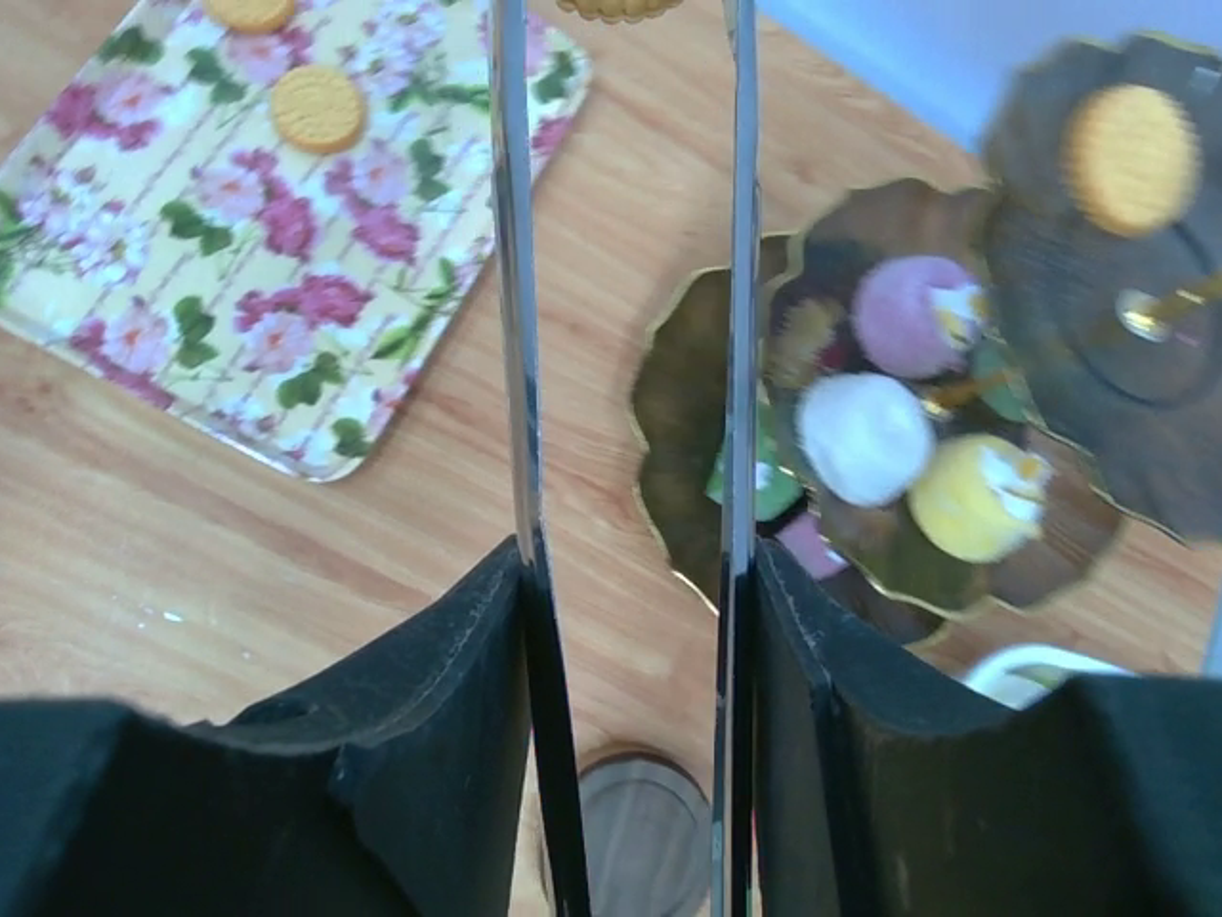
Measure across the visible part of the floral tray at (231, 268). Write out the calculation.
Real span ≈ 21.7 cm
Edge pixels: (79, 75), (466, 290)
Span in the image = √((466 − 79)² + (290 − 75)²) = 443 px
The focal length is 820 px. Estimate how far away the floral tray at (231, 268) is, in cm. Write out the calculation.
Distance from the camera = focal length × real span / span in the image = 820 × 21.7 / 443 = 40.2 cm
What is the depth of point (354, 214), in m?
0.438
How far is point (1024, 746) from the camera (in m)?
0.040
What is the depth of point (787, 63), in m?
0.539
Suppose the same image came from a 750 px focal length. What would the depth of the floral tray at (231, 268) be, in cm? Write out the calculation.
Distance from the camera = focal length × real span / span in the image = 750 × 21.7 / 443 = 36.7 cm
